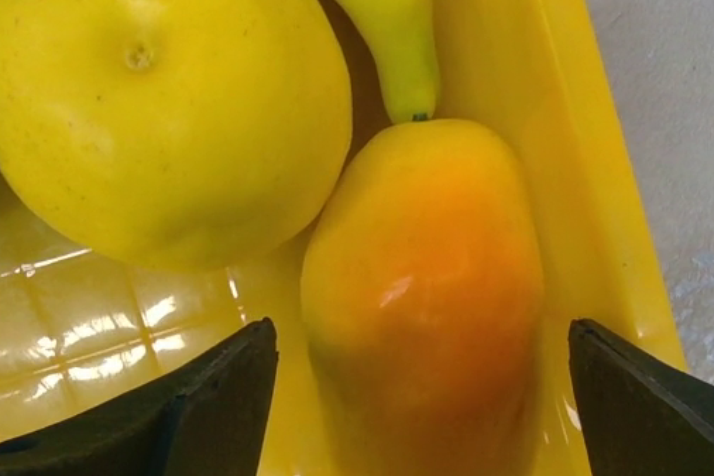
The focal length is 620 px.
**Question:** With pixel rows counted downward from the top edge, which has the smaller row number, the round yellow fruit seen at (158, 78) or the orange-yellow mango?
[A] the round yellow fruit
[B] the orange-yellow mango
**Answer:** [A] the round yellow fruit

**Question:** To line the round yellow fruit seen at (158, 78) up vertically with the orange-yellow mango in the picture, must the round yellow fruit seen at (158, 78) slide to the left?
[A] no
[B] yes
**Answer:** [A] no

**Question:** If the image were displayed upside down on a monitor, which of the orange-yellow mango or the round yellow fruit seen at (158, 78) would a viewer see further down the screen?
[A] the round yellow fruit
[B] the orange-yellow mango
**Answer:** [A] the round yellow fruit

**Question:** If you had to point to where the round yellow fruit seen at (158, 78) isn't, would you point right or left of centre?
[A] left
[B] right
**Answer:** [B] right

